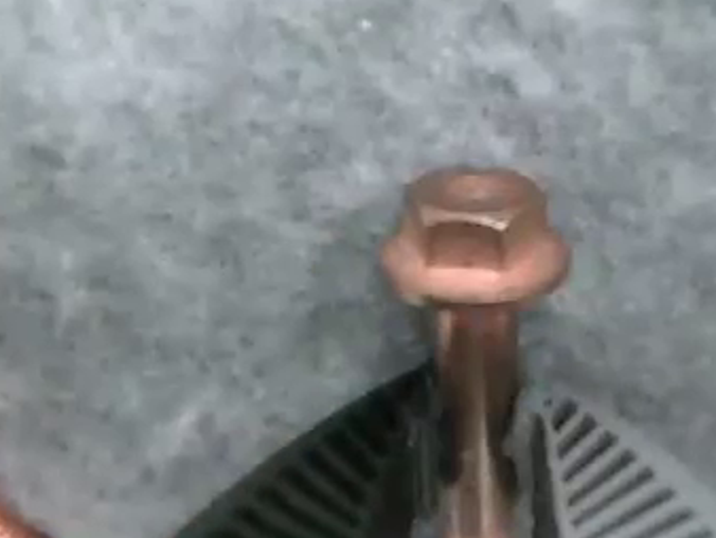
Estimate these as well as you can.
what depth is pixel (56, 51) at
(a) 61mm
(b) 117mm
(b)
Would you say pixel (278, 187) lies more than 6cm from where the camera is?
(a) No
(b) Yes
(b)
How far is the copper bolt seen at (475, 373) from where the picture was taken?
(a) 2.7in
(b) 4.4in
(b)
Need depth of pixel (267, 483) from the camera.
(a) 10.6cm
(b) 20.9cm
(a)
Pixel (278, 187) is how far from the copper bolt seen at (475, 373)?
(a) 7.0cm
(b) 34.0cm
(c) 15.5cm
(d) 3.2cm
(d)
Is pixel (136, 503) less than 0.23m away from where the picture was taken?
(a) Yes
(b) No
(a)
